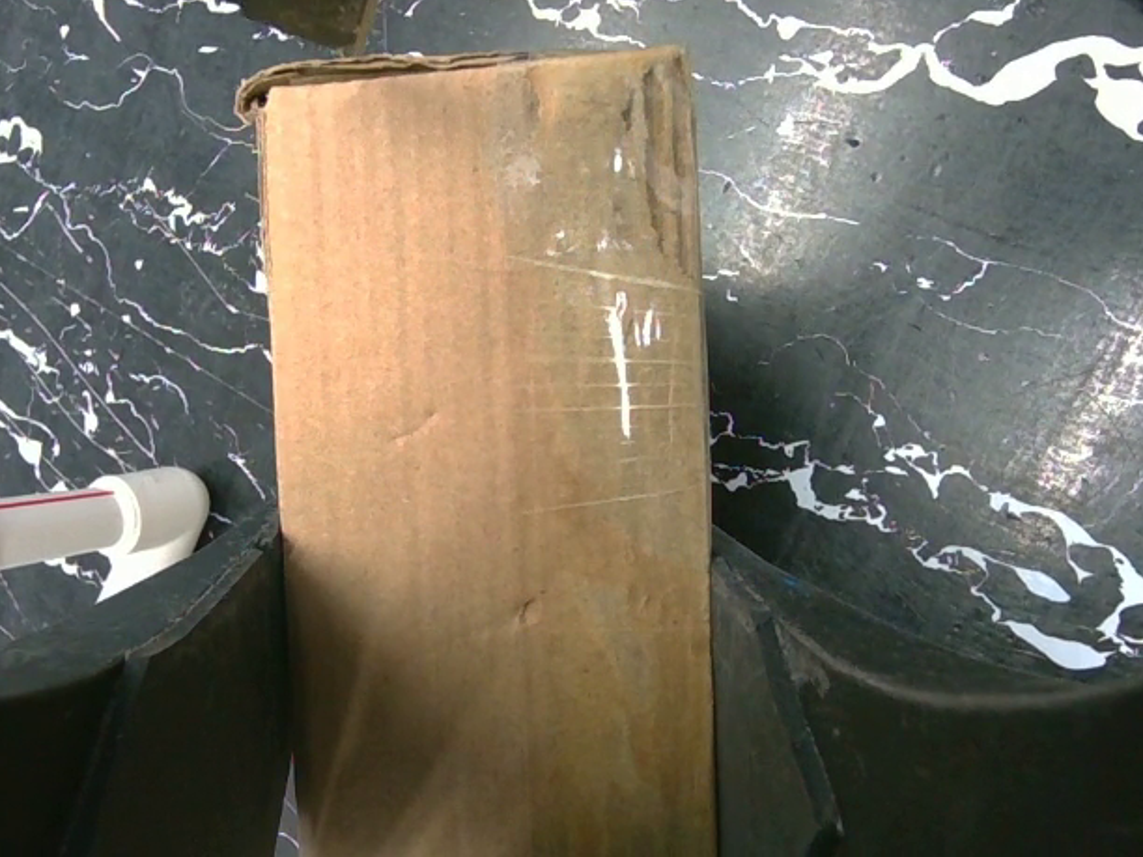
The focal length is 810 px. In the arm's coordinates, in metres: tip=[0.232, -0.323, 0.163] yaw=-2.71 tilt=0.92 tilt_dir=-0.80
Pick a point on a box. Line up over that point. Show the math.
Box: pixel (479, 176)
Going straight down, the gripper lands at: (487, 512)
Error right in the picture: about 0.014 m
Error up in the picture: about 0.051 m
Picture right, in the arm's axes = (cos(yaw), sin(yaw)) = (cos(-2.71), sin(-2.71)) = (-0.908, -0.418)
Picture up, in the arm's axes = (-sin(yaw), cos(yaw)) = (0.418, -0.908)
Move = error right * picture right + error up * picture up = 0.014 * (-0.908, -0.418) + 0.051 * (0.418, -0.908) = (0.009, -0.052) m
New position = tip + move = (0.232, -0.323) + (0.009, -0.052) = (0.241, -0.375) m
Distance to move = sqrt(0.009^2 + (-0.052)^2) = 0.053 m
Lined up before moving (within 0.02 m)? 0.053 >= 0.02, so no
